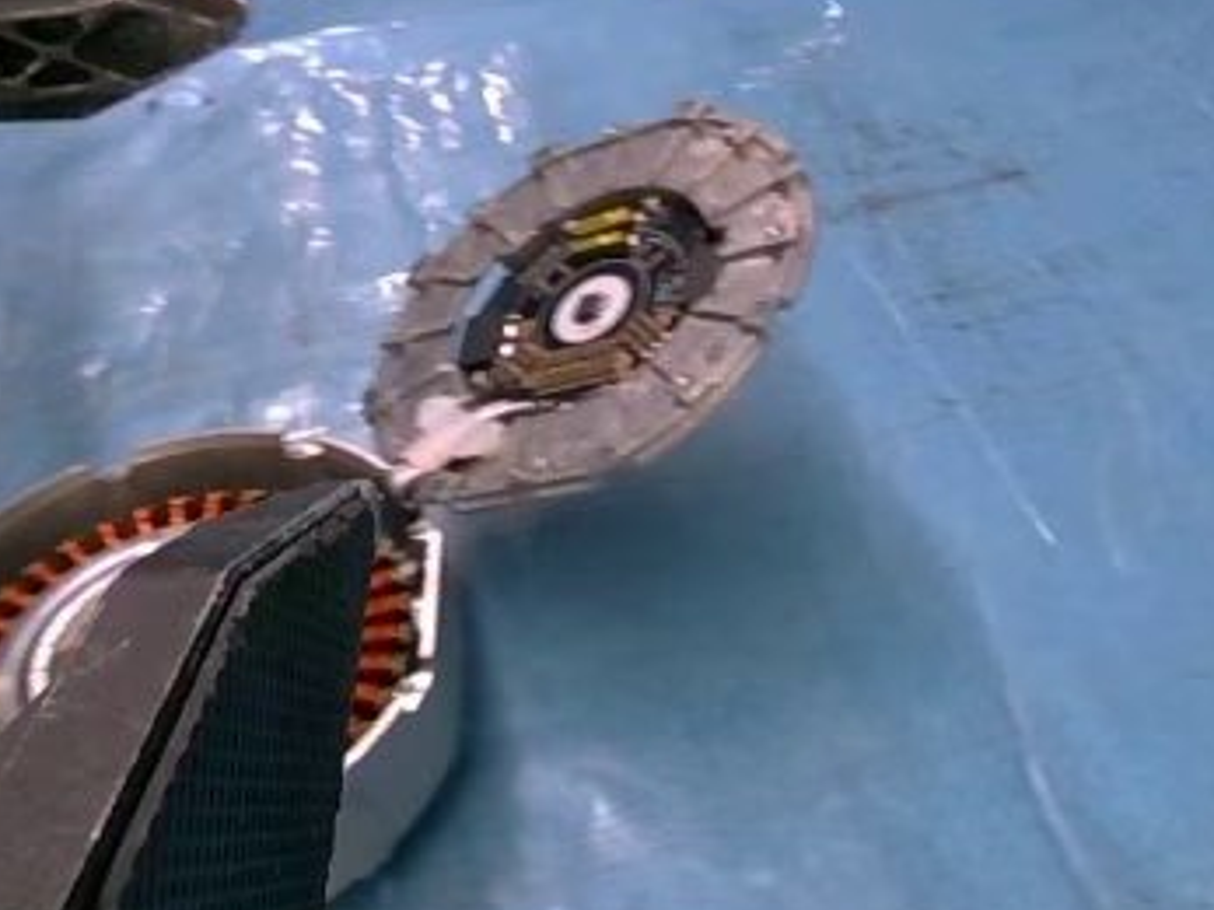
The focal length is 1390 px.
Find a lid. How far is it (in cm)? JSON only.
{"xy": [613, 292], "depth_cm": 25.0}
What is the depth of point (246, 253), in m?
0.351
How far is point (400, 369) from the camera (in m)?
0.261
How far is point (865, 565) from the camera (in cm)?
25.2
